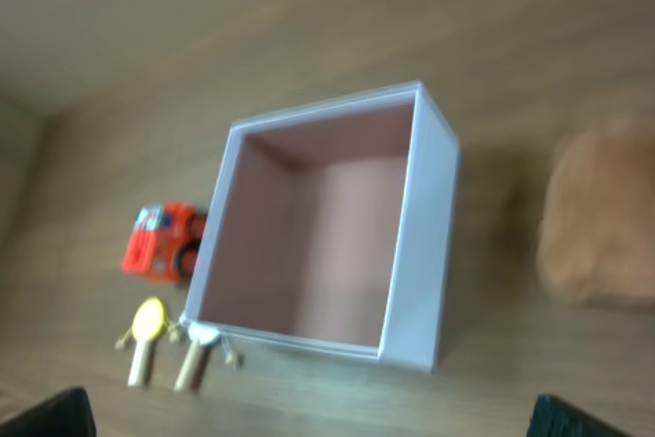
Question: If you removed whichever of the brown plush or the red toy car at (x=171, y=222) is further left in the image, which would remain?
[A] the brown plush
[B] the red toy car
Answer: A

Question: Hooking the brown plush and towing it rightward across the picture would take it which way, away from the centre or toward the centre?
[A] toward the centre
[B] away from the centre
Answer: B

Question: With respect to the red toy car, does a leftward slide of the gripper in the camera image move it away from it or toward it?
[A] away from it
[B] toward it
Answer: B

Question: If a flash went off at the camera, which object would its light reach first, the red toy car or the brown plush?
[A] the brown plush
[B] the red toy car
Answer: A

